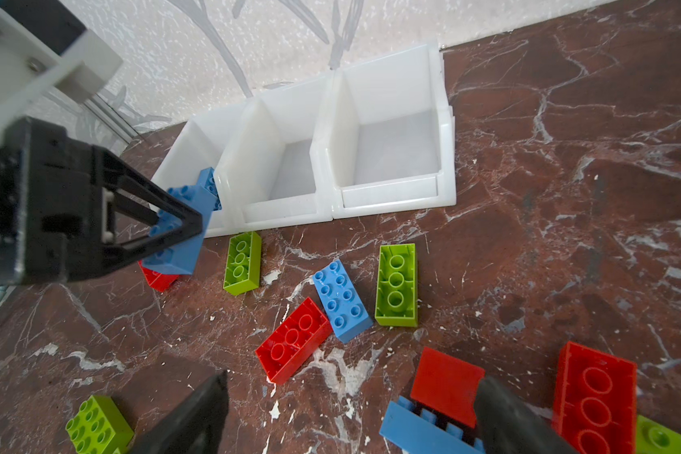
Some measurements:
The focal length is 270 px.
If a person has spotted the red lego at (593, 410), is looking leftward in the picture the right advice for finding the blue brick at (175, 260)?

yes

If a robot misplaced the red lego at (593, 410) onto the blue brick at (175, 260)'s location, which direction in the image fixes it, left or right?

right

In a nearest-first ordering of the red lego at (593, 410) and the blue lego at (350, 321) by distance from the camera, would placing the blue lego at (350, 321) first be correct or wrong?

wrong

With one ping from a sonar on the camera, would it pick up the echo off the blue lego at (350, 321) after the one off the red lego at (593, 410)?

yes

